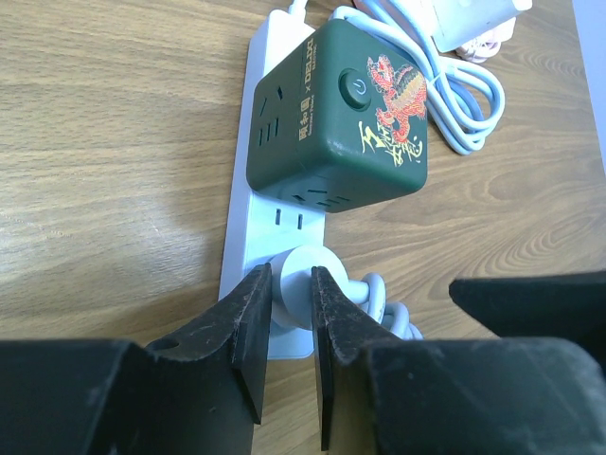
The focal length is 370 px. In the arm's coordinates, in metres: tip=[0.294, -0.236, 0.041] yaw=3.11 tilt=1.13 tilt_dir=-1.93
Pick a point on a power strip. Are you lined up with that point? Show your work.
Power strip: pixel (266, 227)
Where the gripper would land if it went straight down: (290, 273)
Offset right in the image ≈ -0.001 m
Offset up in the image ≈ 0.021 m
Image right, in the arm's axes = (cos(yaw), sin(yaw)) = (cos(3.11), sin(3.11)) = (-1.000, 0.032)
Image up, in the arm's axes = (-sin(yaw), cos(yaw)) = (-0.032, -1.000)
Move = offset right * image right + offset up * image up = -0.001 * (-1.000, 0.032) + 0.021 * (-0.032, -1.000) = (0.000, -0.021) m
New position = tip + move = (0.294, -0.236) + (0.000, -0.021) = (0.294, -0.257) m
Distance to move = sqrt(0.000^2 + (-0.021)^2) = 0.021 m
Lined up (within 0.02 m)? 0.021 >= 0.02, so no
